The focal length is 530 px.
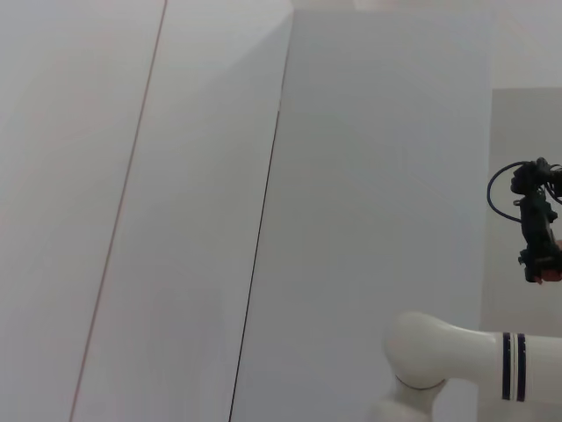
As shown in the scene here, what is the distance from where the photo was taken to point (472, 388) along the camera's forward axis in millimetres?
860

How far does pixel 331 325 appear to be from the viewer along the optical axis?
3.057ft

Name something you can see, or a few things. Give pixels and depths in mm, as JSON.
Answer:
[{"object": "white arm segment", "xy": [457, 360], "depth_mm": 603}]

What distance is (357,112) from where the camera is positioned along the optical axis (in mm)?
1033

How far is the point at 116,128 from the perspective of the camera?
595 millimetres

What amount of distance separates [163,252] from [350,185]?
0.424m

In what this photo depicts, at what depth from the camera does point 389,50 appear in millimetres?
1053

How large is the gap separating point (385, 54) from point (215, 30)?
15.51 inches

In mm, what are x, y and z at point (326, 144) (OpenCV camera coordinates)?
(98, -133, 1028)

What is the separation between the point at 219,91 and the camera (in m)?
0.829

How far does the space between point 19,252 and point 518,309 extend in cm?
173.3

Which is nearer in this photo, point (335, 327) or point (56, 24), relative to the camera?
point (56, 24)

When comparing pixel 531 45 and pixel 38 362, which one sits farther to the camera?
pixel 531 45

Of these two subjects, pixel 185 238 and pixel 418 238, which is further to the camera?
pixel 418 238

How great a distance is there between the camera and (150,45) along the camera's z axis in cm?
65.0

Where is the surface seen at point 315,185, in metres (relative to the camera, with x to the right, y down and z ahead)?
(0.077, -0.054, 1.010)

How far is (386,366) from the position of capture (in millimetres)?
891

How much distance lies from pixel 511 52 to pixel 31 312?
6.638ft
